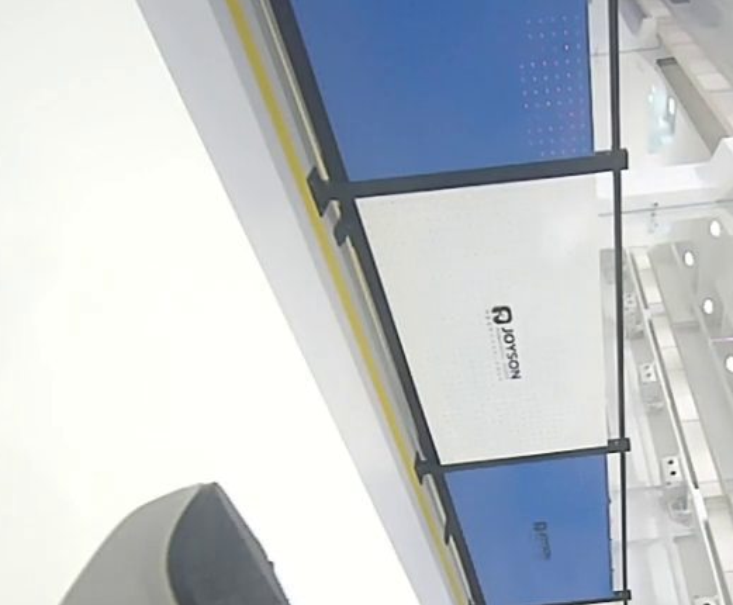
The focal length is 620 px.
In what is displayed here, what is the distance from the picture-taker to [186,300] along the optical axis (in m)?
0.386

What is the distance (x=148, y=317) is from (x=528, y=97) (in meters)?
1.480

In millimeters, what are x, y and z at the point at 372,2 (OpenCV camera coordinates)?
(58, -670, 1721)

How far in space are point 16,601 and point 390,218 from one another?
1670mm

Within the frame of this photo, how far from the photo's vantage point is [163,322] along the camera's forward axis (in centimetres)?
36.1

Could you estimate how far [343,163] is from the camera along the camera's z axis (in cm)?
190.5

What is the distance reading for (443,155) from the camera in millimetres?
1777

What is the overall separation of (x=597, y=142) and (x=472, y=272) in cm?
48.7

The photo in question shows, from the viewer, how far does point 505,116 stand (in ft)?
5.512

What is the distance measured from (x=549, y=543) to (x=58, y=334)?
2370 mm

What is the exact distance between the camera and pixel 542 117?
1644mm

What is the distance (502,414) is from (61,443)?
1885mm

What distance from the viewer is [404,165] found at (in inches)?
72.09

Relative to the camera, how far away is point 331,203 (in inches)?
77.85

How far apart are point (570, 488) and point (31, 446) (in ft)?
7.057

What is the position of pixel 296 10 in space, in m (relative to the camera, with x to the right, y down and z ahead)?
(-0.116, -0.658, 1.804)

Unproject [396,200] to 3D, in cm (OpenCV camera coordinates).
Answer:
(11.1, -25.3, 184.6)

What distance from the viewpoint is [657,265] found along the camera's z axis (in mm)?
5220
